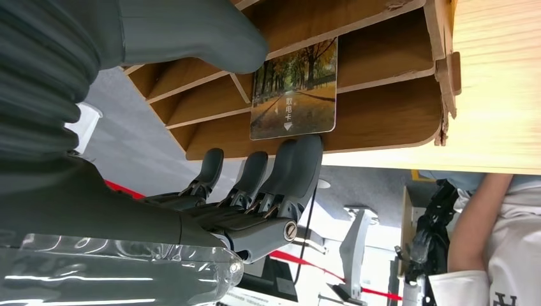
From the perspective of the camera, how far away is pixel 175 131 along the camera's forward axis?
21.1 cm

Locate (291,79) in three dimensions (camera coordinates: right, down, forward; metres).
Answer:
(0.010, -0.037, 0.132)

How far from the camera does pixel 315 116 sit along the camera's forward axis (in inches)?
4.85

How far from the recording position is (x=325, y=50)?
122 mm

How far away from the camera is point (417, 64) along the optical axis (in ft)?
0.34

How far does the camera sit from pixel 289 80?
5.23 inches

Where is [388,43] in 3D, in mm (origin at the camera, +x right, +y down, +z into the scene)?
(51, -49, 117)

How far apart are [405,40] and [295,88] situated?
0.164 ft

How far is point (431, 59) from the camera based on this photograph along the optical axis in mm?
100

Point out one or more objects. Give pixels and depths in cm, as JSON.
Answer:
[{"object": "card", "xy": [293, 90], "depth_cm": 13.1}]

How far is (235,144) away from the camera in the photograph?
18.8 cm

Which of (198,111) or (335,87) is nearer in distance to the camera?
(335,87)

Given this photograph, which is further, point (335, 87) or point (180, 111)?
point (180, 111)

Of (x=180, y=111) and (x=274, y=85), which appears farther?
(x=180, y=111)

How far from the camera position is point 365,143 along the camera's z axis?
126 mm

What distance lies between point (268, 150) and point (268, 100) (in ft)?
0.12

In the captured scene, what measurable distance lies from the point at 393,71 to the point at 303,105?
4.0 centimetres
